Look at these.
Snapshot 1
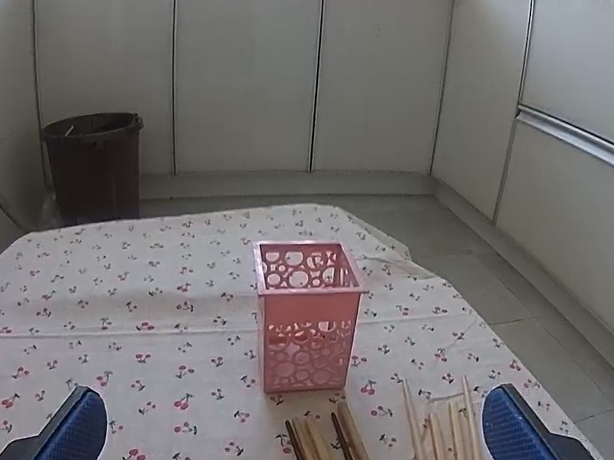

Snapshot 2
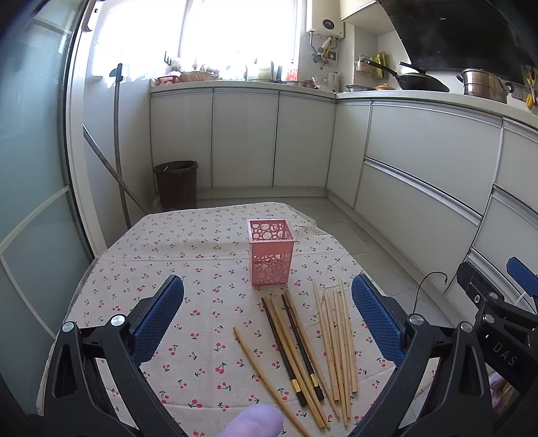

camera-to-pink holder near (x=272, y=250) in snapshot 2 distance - 33.7 centimeters
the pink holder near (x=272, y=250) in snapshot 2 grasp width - 7.1 centimeters
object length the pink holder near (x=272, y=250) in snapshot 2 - 12.3 centimeters
